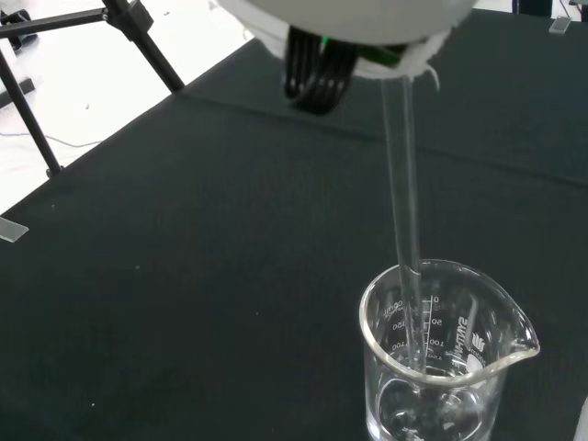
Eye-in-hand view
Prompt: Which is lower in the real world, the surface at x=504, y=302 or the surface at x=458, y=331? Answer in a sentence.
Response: It's the surface at x=458, y=331.

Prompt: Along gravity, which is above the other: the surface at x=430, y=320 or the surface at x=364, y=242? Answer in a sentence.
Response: The surface at x=430, y=320 is higher.

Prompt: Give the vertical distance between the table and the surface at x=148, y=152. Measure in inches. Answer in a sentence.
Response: Its height is 0.0 inches.

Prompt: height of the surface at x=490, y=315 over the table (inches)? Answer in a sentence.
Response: It's 3.4 inches up.

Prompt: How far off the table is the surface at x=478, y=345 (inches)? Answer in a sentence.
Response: Its height is 2.4 inches.

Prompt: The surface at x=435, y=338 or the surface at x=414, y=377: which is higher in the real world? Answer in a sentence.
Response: It's the surface at x=414, y=377.

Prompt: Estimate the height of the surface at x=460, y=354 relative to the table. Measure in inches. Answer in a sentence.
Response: Its height is 1.8 inches.

